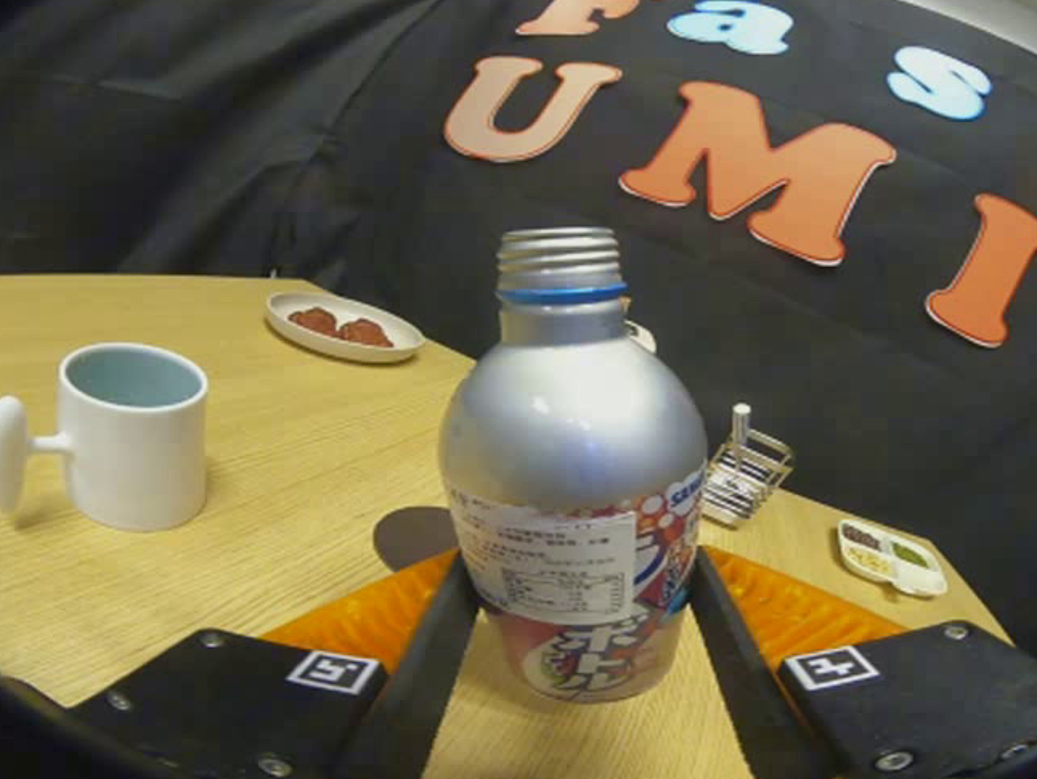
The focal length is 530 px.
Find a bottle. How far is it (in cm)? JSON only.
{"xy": [572, 431], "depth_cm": 10.2}
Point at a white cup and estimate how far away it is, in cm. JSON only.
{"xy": [129, 415], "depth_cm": 16.8}
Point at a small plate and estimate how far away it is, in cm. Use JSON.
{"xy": [329, 302], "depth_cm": 68.8}
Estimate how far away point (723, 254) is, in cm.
80.1
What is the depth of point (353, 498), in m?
0.343
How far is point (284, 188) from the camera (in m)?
0.809
